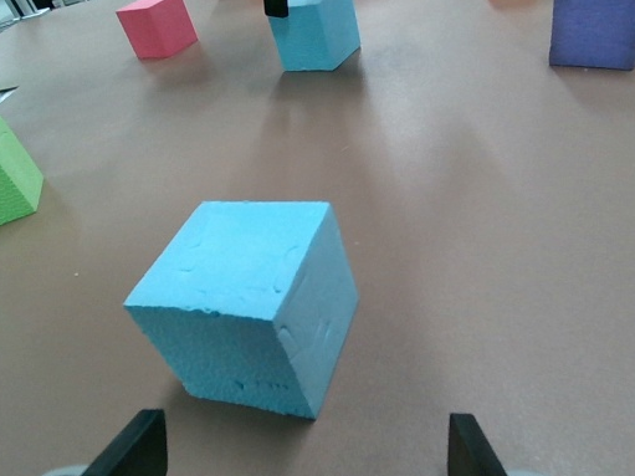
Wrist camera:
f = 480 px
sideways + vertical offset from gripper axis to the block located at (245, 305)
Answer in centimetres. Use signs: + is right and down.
-2.0, -4.3
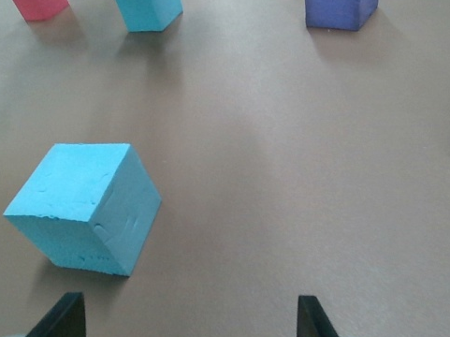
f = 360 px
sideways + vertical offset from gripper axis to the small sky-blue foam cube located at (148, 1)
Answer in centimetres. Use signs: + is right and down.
-7.4, -23.8
